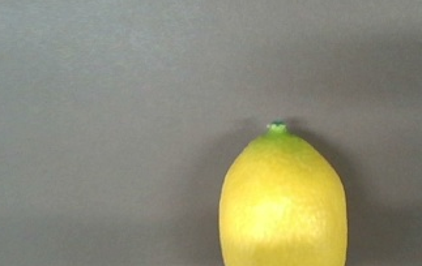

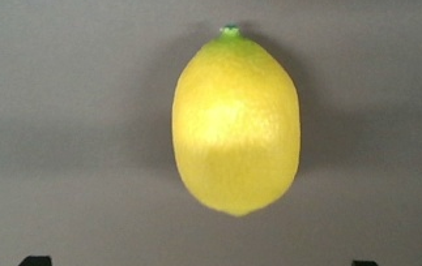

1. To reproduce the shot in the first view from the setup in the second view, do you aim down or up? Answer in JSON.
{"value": "up"}
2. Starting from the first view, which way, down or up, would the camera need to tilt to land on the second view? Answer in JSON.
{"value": "down"}
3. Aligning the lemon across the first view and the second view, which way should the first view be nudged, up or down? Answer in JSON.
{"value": "up"}
